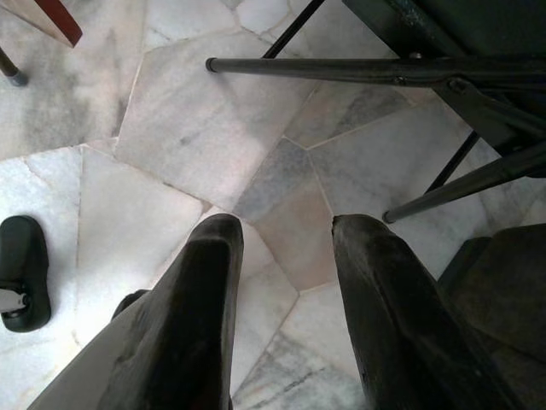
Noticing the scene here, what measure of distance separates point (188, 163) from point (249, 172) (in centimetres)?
11.4

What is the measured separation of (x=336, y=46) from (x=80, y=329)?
2.316 ft

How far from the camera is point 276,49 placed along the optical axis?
48.5 cm

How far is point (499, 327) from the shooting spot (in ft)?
1.516

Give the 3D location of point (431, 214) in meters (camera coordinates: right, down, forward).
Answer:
(0.322, 0.027, 0.677)

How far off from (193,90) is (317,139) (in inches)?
9.87

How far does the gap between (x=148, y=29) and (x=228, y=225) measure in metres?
0.661

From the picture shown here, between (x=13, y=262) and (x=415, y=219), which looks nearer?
(x=13, y=262)

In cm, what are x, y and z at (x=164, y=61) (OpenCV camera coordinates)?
(-19.4, -25.6, 62.8)

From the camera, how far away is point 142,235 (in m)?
0.620

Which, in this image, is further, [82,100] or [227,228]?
[82,100]

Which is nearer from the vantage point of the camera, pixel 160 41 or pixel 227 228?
pixel 227 228

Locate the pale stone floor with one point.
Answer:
(180,145)

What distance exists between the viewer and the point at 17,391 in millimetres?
598

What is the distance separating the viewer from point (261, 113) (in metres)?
0.648

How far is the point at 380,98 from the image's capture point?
67.1cm

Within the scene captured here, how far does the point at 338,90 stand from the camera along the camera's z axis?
662 mm

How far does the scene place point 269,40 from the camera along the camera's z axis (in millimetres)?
643
